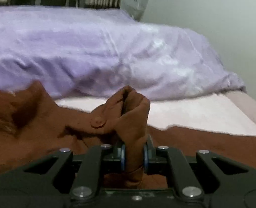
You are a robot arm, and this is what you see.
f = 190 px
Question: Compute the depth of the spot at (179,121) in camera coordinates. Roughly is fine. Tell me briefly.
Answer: 41 centimetres, roughly.

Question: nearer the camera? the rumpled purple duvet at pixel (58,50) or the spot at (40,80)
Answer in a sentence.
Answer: It's the spot at (40,80).

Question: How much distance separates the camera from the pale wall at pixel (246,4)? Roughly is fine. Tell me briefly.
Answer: Around 99 centimetres.

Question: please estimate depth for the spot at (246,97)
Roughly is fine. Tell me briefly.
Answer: Somewhere near 61 centimetres.

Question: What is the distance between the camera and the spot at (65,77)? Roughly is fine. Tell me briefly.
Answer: Somewhere near 38 centimetres.

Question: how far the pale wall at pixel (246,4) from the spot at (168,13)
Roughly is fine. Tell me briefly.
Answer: roughly 92 centimetres

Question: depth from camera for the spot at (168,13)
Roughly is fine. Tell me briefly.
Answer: Roughly 177 centimetres from the viewpoint.

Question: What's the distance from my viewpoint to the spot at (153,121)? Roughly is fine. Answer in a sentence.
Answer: That's 40 centimetres.

